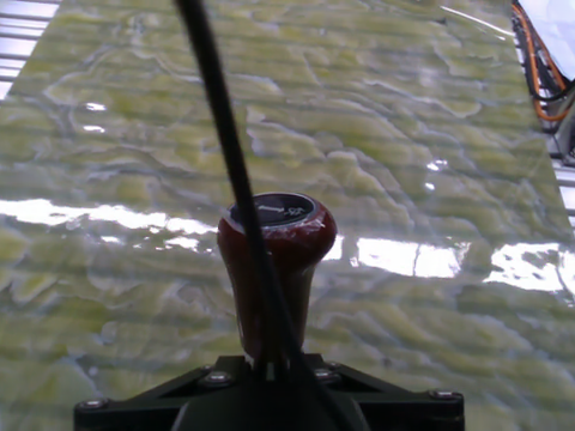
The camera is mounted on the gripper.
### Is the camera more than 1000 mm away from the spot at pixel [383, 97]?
no

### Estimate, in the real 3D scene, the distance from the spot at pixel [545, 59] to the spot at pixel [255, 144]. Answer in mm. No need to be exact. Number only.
397

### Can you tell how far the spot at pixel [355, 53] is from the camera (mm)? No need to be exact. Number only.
691

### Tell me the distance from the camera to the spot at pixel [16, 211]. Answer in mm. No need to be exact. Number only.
502

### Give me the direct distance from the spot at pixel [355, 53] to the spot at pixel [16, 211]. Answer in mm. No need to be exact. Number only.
438

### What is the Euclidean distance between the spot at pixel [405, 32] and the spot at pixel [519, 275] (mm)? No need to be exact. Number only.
378

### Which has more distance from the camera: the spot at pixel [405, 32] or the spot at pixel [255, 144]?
spot at pixel [405, 32]

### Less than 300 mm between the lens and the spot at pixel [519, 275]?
no

